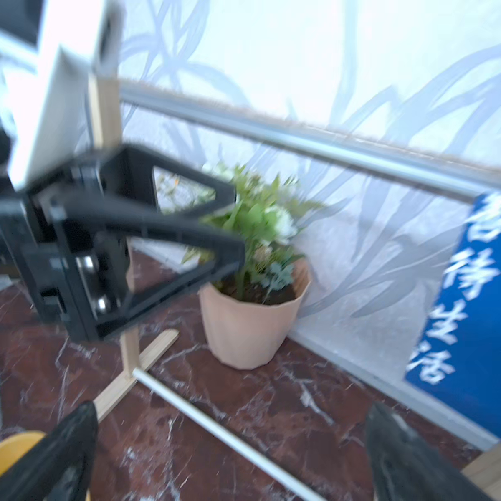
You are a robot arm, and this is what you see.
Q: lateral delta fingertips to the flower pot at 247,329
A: Right by 3 centimeters
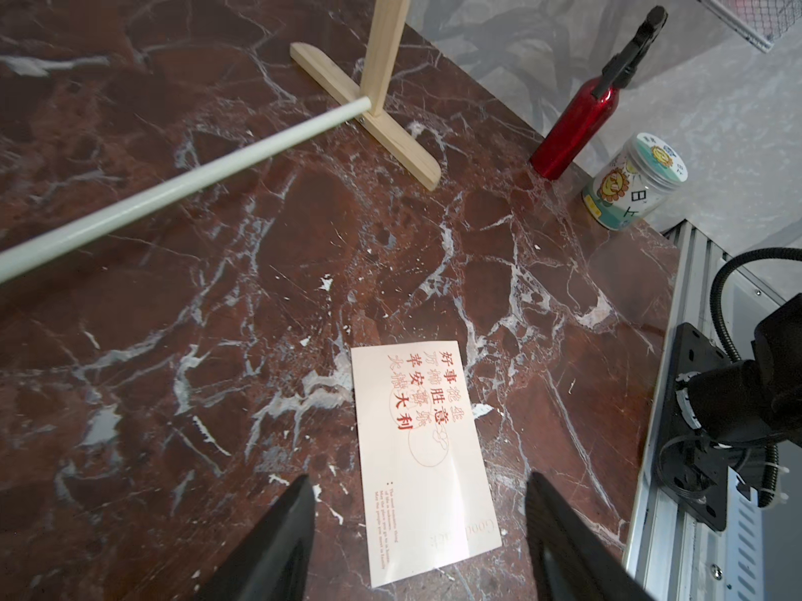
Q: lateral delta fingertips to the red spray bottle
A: Right by 20 centimeters
